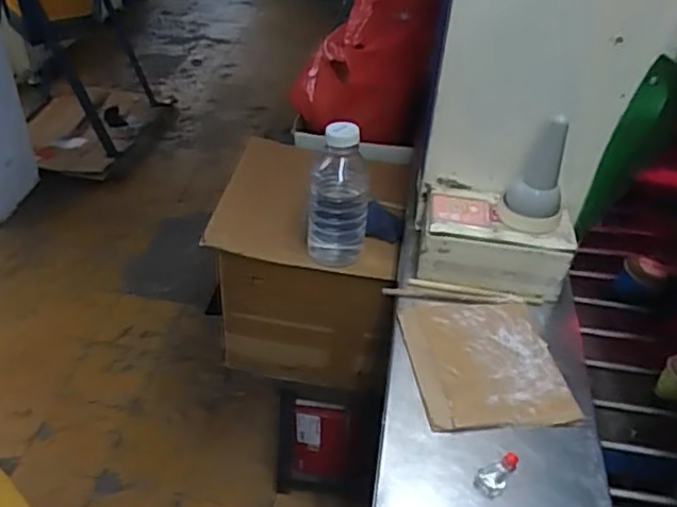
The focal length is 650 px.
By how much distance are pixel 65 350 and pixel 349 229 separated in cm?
125.2

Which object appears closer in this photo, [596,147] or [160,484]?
[596,147]

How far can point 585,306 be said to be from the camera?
98.4 cm

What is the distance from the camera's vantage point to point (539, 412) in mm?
749

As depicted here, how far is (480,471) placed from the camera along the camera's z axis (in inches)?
26.87

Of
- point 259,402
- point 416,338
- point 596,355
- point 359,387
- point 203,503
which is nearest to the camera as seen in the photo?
point 416,338

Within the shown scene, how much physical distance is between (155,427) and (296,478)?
381mm

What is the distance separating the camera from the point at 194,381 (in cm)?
178.6

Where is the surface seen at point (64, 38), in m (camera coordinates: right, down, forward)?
(-1.036, -0.809, 2.459)

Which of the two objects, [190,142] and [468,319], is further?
[190,142]

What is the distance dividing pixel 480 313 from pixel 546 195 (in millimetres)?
178

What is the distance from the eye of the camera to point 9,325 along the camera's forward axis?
6.719 ft

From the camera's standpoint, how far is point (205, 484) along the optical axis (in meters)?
1.539

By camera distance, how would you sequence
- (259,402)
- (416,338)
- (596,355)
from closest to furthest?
1. (416,338)
2. (596,355)
3. (259,402)

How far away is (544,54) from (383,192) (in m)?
0.571

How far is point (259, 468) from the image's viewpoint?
5.044 ft

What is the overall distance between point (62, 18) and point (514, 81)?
80.56 inches

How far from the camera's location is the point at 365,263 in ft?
3.635

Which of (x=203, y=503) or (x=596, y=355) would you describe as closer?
(x=596, y=355)

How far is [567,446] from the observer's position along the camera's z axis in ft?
2.330

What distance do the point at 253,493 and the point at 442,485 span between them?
968 mm

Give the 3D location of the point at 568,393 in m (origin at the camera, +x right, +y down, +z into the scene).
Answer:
(0.270, 0.166, 0.773)

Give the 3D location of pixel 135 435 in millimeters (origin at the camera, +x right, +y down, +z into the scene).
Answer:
(-516, 464, 1629)
